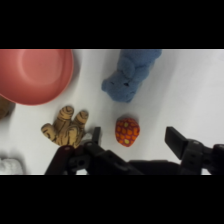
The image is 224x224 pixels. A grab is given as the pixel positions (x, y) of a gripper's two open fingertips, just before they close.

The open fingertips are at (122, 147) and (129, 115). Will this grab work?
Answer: Yes

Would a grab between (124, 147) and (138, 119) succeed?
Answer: Yes

